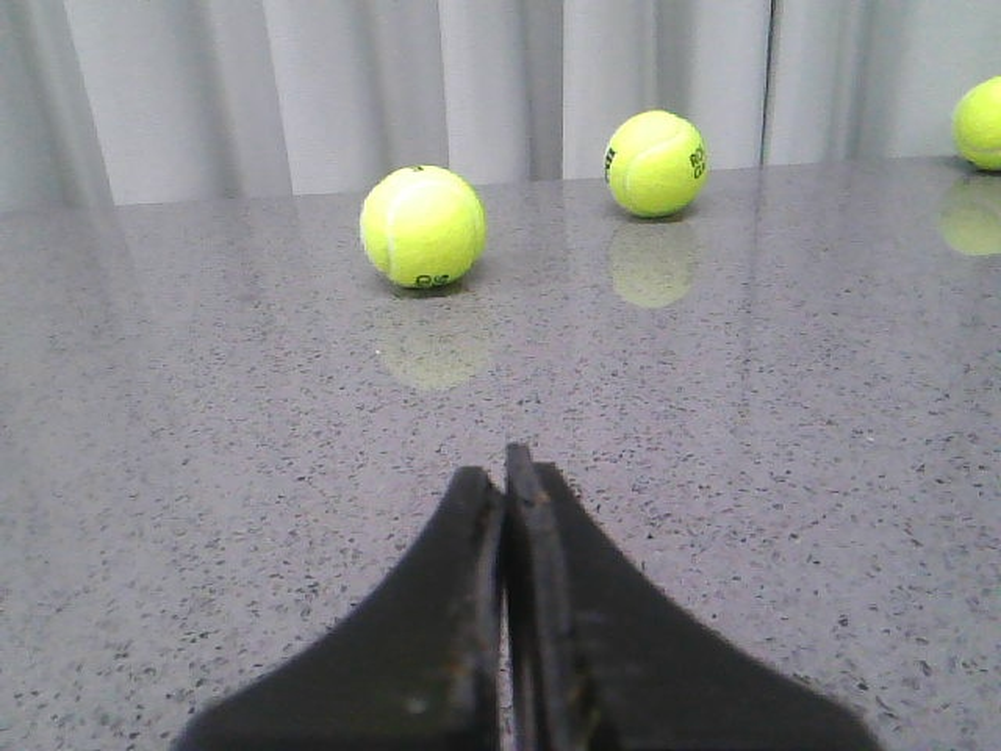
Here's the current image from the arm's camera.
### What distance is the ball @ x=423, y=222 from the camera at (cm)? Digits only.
41

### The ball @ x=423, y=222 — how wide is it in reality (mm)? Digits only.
71

